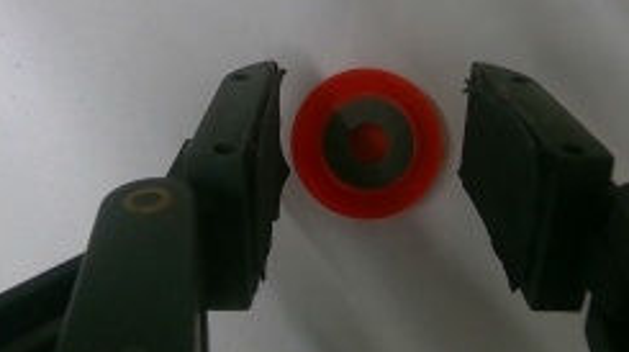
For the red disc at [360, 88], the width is 0.03 meters.
